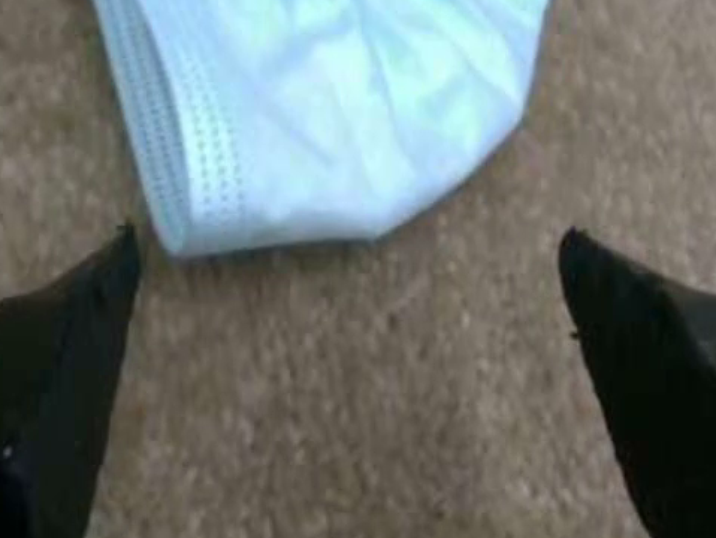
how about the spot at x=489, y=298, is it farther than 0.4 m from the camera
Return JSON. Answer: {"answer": false}
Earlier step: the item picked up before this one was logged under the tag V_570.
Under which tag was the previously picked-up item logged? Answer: It was logged under the tag V_570.
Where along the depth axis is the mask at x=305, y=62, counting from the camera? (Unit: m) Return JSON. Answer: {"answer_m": 0.145}
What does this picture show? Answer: A pale blue disposable face mask lies on a brown, speckled carpet-like surface, with two dark gripper fingers reaching in from the left and right edges.
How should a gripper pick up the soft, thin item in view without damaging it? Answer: Pinch a fold of it gently and lift slowly so the thin material doesn't tear.
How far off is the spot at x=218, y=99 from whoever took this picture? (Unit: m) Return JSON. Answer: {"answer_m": 0.127}
